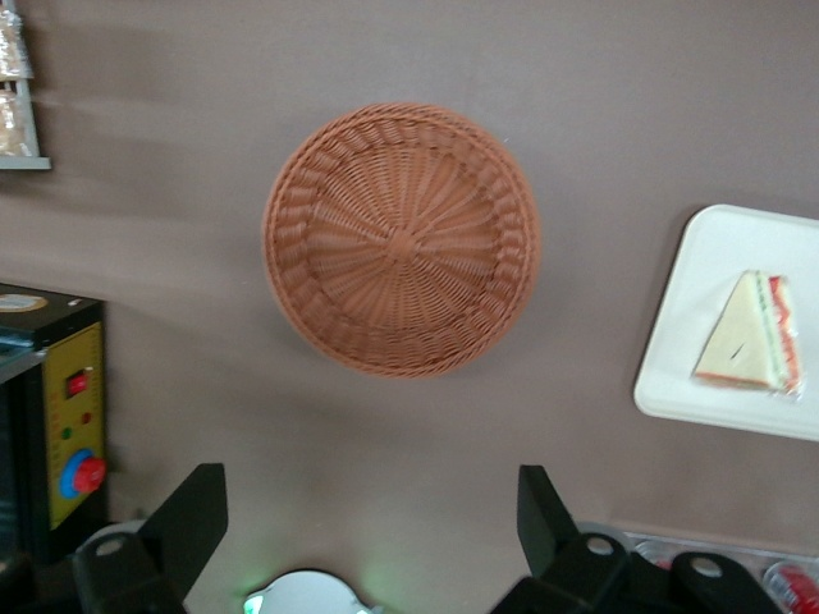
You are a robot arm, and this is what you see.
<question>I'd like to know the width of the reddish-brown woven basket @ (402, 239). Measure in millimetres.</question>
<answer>~288 millimetres</answer>
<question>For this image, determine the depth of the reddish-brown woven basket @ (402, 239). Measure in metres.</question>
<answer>~0.567 metres</answer>
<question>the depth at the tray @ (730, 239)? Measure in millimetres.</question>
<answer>~567 millimetres</answer>
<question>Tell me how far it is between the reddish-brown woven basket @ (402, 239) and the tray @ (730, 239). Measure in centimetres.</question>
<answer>~37.7 centimetres</answer>
